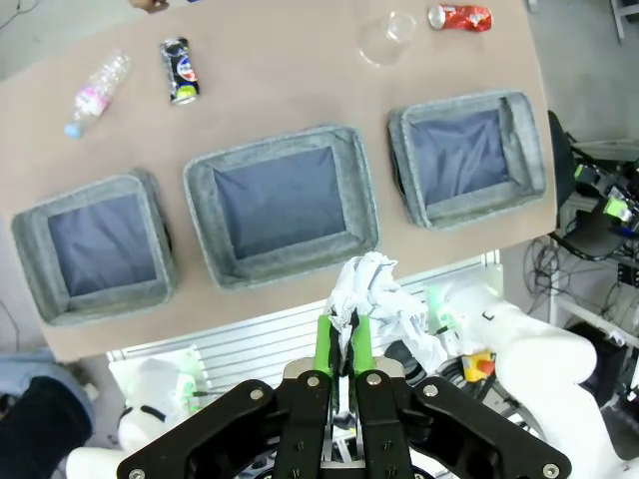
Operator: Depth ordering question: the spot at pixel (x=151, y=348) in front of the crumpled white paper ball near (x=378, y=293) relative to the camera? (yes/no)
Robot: no
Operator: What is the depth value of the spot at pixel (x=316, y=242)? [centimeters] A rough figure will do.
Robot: 65 cm
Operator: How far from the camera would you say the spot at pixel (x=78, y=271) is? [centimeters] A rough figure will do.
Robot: 58 cm
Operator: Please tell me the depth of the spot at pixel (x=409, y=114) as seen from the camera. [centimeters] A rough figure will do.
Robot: 57 cm
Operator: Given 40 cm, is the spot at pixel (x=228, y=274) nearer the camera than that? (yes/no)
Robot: no
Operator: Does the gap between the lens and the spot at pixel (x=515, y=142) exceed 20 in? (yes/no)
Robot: yes
